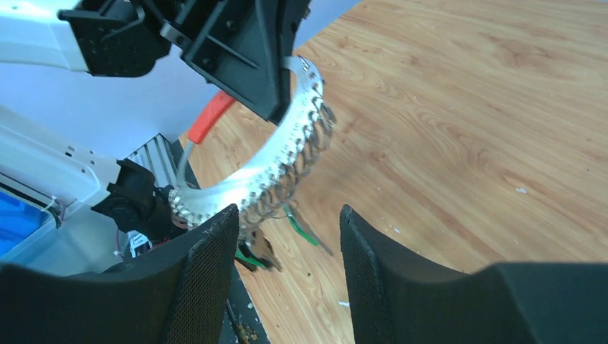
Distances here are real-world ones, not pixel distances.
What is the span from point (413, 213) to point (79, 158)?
0.45m

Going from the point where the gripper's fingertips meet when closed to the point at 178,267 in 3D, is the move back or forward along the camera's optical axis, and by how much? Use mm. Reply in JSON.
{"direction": "back", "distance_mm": 74}

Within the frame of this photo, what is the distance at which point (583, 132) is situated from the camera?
0.38 meters

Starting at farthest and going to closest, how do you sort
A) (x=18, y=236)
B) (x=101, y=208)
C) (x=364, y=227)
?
(x=18, y=236) > (x=101, y=208) > (x=364, y=227)

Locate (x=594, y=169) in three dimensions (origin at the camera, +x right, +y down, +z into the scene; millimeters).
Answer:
(336, -1, 350)

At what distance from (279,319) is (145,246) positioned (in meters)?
0.31

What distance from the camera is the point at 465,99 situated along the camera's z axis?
0.48m

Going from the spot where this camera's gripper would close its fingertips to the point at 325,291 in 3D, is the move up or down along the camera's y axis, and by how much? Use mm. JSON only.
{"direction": "down", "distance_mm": 134}

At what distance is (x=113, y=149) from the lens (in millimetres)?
745

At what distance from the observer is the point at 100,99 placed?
672mm

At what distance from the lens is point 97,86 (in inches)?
25.73

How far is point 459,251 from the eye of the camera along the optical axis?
0.35 metres

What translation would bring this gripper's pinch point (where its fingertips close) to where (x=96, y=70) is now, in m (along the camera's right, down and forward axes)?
(-0.184, -0.112, 0.135)

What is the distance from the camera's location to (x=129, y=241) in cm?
58.0

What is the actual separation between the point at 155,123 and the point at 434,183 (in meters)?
0.65

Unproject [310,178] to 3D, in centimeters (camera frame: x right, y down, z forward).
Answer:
(1.5, 1.3, 50.5)

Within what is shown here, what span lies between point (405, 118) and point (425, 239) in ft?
0.69

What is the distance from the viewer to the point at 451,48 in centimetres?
55.5

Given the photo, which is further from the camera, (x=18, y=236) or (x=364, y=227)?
(x=18, y=236)

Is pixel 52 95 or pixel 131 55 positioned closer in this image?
pixel 131 55

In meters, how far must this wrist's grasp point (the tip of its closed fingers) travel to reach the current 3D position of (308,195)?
0.34

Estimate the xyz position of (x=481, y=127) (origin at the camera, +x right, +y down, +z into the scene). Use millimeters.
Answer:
(258, -60, 438)

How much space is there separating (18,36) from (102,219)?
0.49m

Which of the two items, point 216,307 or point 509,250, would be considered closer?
point 216,307

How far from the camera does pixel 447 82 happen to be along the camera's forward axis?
512 millimetres

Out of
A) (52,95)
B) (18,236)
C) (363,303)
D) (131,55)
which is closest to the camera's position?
(363,303)

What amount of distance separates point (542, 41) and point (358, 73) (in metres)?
0.30
